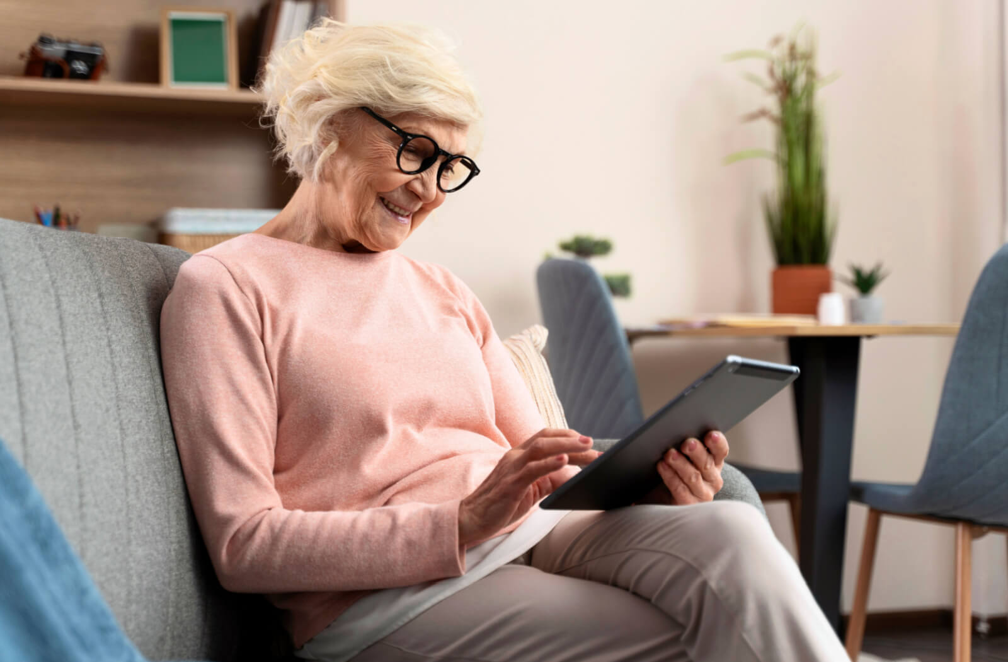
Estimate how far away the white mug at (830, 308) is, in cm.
239.8
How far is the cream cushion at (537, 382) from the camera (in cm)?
161.2
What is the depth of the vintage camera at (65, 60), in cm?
219.3
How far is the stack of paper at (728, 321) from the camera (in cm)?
228.9
